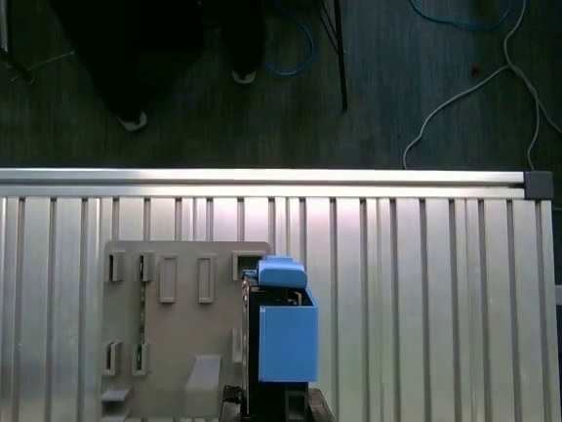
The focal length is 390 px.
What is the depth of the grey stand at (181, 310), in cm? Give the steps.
True span: about 21.5 cm
Edge pixels: (181, 241), (181, 417)
Span in the image = 417 - 241 = 176 px
Distance from the camera = focal length * true span / span in the image = 390 * 21.5 / 176 = 47.6 cm
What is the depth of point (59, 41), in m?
1.323
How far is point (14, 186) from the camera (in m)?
0.484
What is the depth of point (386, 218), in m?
0.501
